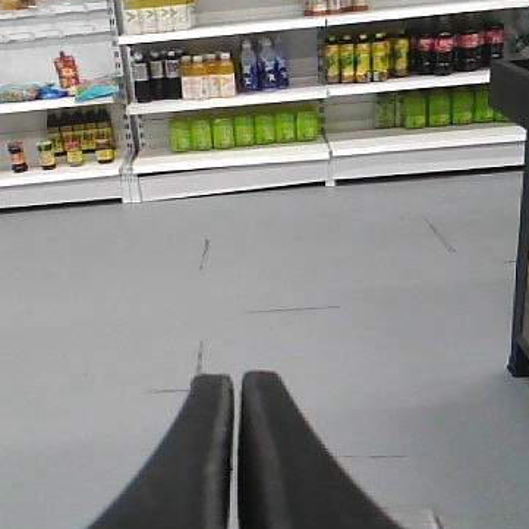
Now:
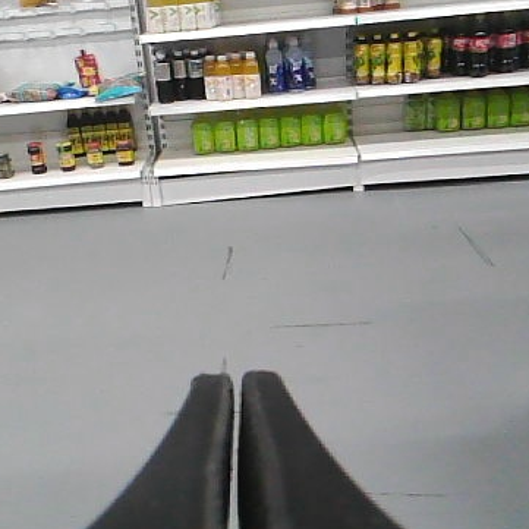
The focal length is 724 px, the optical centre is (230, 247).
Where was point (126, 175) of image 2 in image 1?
[106, 172]
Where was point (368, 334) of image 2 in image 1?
[337, 317]
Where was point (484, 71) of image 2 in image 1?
[448, 69]
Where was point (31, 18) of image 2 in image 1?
[11, 20]
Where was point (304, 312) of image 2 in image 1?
[277, 298]
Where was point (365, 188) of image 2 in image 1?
[336, 183]
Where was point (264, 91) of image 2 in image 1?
[239, 90]
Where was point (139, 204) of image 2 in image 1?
[119, 201]
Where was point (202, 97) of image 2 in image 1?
[179, 96]
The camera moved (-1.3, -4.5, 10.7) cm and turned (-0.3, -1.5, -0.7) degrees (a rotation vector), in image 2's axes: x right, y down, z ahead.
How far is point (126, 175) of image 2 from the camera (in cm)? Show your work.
Match in image 1: (106, 172)
Lens distortion: small
Without the rotation = (106, 172) rotated by (0.3, 1.5, 0.7) degrees = (126, 167)
Shift in y = 167 - 175 = -8 px, too small to triangulate
Estimated depth ≈ 315.4 cm
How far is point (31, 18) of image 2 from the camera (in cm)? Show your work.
Match in image 1: (11, 20)
Lens distortion: small
Without the rotation = (11, 20) rotated by (0.3, 1.5, 0.7) degrees = (34, 15)
Shift in x = 34 - 31 = 3 px, too small to triangulate
Estimated depth ≈ 329.0 cm
